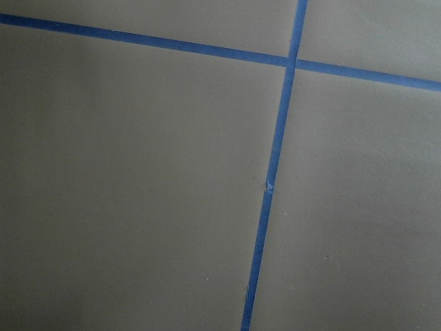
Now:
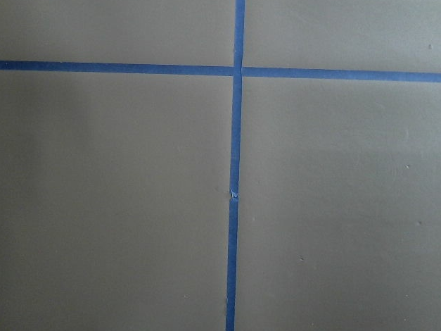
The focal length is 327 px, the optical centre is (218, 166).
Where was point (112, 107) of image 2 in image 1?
[159, 83]
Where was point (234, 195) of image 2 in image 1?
[270, 187]
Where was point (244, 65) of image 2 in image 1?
[299, 57]
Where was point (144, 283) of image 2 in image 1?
[170, 261]
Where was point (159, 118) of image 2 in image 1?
[205, 101]
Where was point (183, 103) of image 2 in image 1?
[231, 88]
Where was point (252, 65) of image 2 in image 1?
[307, 59]
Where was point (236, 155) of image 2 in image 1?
[277, 148]
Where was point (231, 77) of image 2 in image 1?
[284, 68]
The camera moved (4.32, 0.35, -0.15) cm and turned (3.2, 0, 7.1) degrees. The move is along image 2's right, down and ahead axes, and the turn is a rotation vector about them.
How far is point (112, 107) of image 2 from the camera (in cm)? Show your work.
In image 1: (159, 83)
Lens distortion: small
Corrected for the turn = (159, 83) rotated by (-3.2, 0, -7.1) degrees = (151, 110)
Parallax in x = 151 - 112 = 39 px
Pixels from centre = 151 - 218 = -67 px
Depth = (focal length * move right - pixels from centre * move ahead) / parallax = (327 * 4.32 - (-67) * (-0.15)) / 39 = (1412.64 - 10.05) / 39 = 1402.59 / 39 = 36.0 cm
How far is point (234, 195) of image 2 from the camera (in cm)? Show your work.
In image 1: (270, 187)
Lens distortion: small
Corrected for the turn = (270, 187) rotated by (-3.2, 0, -7.1) degrees = (274, 199)
Parallax in x = 274 - 234 = 40 px
Pixels from centre = 274 - 218 = 56 px
Depth = (focal length * move right - pixels from centre * move ahead) / parallax = (327 * 4.32 - 56 * (-0.15)) / 40 = (1412.64 - (-8.4)) / 40 = 1421.04 / 40 = 35.5 cm
